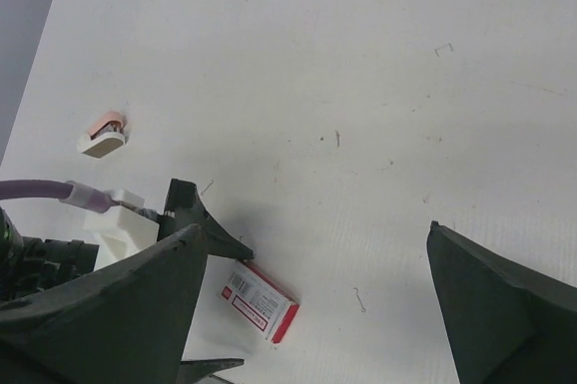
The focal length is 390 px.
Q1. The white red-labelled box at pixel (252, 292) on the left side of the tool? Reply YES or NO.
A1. YES

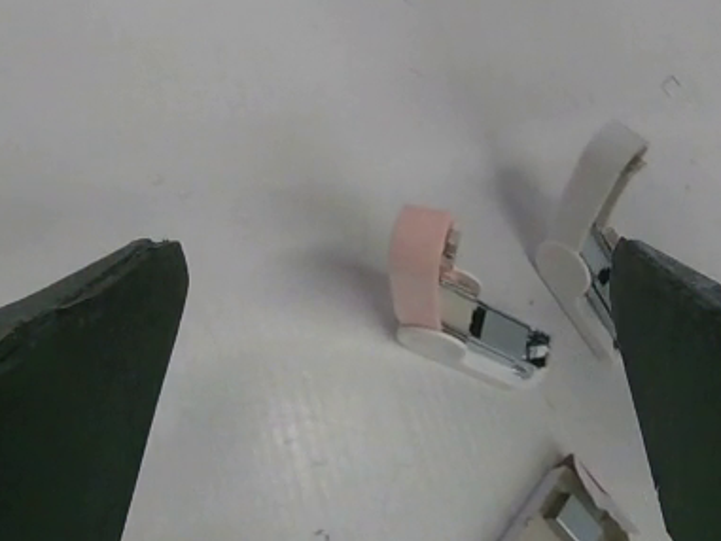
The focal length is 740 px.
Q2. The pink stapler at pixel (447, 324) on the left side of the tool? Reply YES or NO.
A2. NO

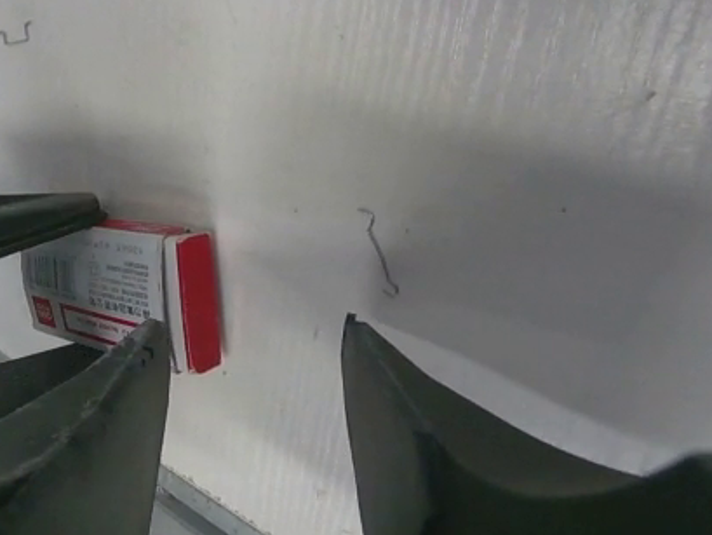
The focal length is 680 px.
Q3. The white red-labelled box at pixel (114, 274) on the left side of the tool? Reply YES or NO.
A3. YES

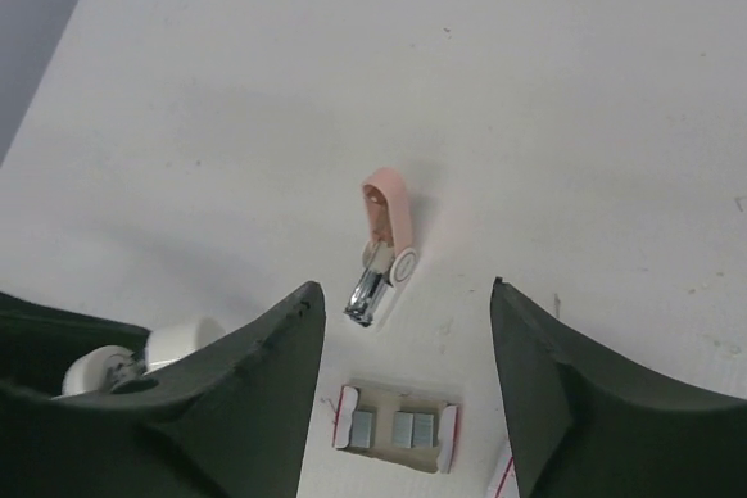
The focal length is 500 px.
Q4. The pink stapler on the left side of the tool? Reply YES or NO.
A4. YES

